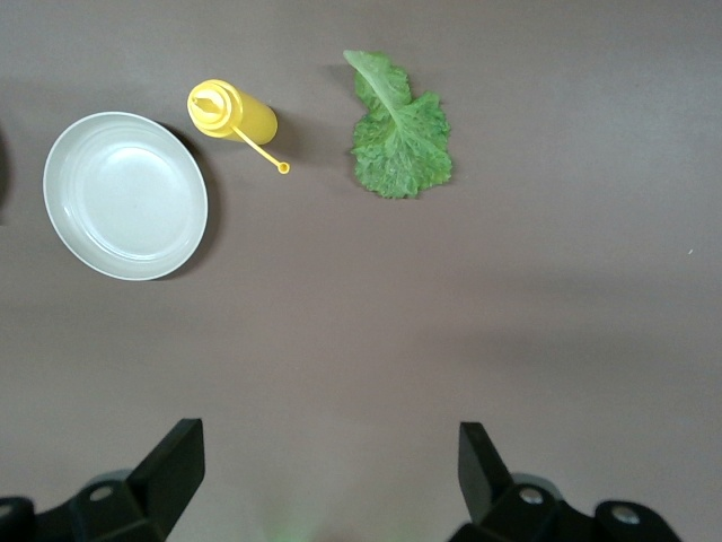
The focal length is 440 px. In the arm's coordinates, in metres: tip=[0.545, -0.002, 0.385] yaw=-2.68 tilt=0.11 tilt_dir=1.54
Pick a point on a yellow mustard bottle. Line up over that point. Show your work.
Yellow mustard bottle: at (230, 111)
Spot straight below the gripper: (368, 255)
Error right in the image ~ -0.111 m
Error up in the image ~ 0.150 m
Image right, in the arm's axes = (cos(yaw), sin(yaw)) = (cos(-2.68), sin(-2.68)) = (-0.895, -0.445)
Image up, in the arm's axes = (-sin(yaw), cos(yaw)) = (0.445, -0.895)
Move = error right * image right + error up * image up = -0.111 * (-0.895, -0.445) + 0.150 * (0.445, -0.895) = (0.166, -0.085) m
New position = tip + move = (0.545, -0.002) + (0.166, -0.085) = (0.711, -0.087) m
Length of the move = sqrt(0.166**2 + (-0.085)**2) = 0.186 m
Lined up to begin with (within 0.02 m)? 0.186 >= 0.02, so no
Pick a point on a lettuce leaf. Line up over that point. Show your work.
Lettuce leaf: at (397, 131)
Spot straight below the gripper: (368, 255)
Error right in the image ~ 0.035 m
Error up in the image ~ 0.144 m
Image right, in the arm's axes = (cos(yaw), sin(yaw)) = (cos(-2.68), sin(-2.68)) = (-0.895, -0.445)
Image up, in the arm's axes = (-sin(yaw), cos(yaw)) = (0.445, -0.895)
Move = error right * image right + error up * image up = 0.035 * (-0.895, -0.445) + 0.144 * (0.445, -0.895) = (0.033, -0.144) m
New position = tip + move = (0.545, -0.002) + (0.033, -0.144) = (0.578, -0.146) m
Length of the move = sqrt(0.033**2 + (-0.144)**2) = 0.148 m
Lined up to begin with (within 0.02 m)? 0.148 >= 0.02, so no
